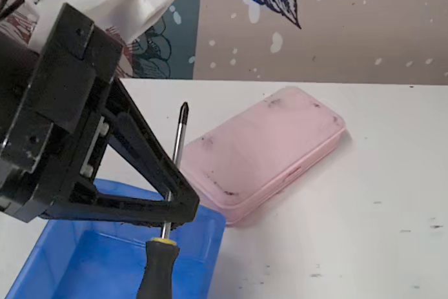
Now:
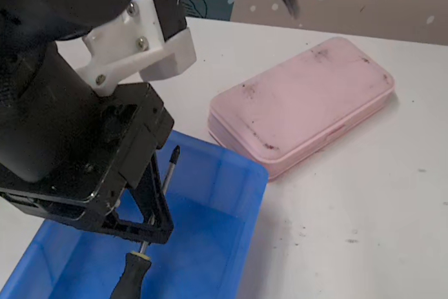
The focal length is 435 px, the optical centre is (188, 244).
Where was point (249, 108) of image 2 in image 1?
[208, 160]
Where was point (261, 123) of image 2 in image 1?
[220, 172]
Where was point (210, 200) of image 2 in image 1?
hidden
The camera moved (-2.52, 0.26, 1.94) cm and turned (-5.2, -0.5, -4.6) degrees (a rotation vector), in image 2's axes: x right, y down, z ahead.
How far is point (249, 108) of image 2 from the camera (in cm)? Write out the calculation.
In image 1: (208, 160)
Lens distortion: small, but non-square pixels can throw off triangulation
Estimated depth ~ 40.4 cm
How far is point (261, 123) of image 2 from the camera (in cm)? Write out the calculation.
In image 1: (220, 172)
Lens distortion: small, but non-square pixels can throw off triangulation
Estimated depth ~ 39.8 cm
